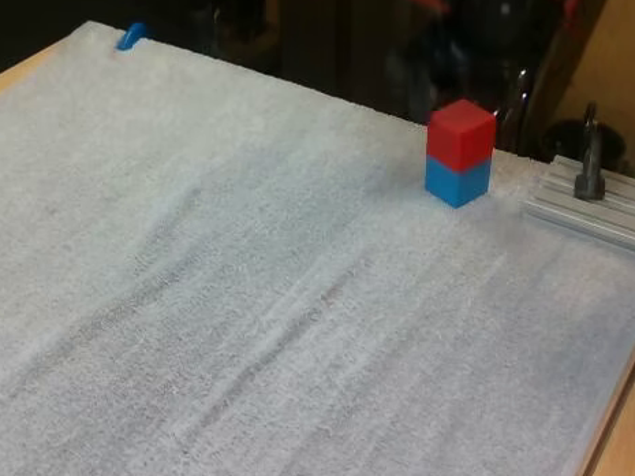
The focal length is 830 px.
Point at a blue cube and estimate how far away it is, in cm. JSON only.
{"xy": [458, 189], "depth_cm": 70.6}
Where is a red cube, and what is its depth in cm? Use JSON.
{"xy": [460, 141], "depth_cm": 66.3}
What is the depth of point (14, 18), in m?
1.243
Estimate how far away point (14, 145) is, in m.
0.834
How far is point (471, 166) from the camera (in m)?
0.697
